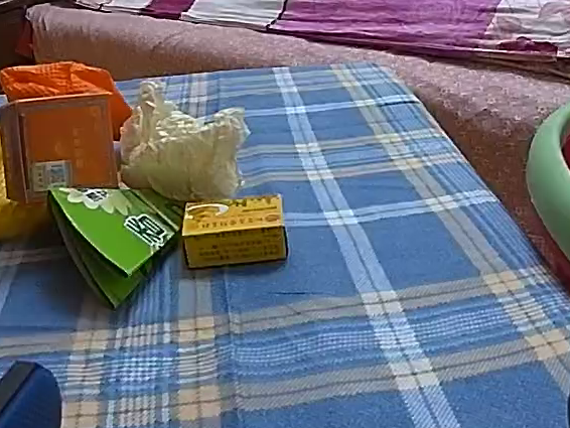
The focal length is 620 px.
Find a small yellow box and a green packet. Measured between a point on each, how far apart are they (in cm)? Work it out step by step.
Small yellow box: at (236, 232), depth ≈ 24.0 cm
Green packet: at (108, 242), depth ≈ 22.2 cm
Difference across the image ≈ 4.7 cm
Depth difference = 24.0 - 22.2 = 1.8 cm
Distance = sqrt(difference across the image^2 + depth difference^2) = sqrt(4.7^2 + 1.8^2) = 5.0 cm
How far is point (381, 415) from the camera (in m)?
0.17
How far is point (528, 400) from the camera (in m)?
0.17
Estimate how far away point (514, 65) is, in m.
0.78
